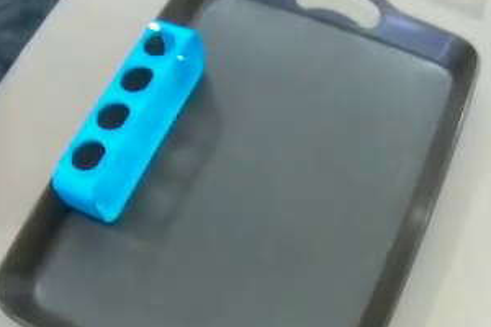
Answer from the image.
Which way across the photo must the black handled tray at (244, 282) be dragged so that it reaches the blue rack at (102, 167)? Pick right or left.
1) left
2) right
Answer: 1
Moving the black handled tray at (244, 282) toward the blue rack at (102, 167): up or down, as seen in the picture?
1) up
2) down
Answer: 1
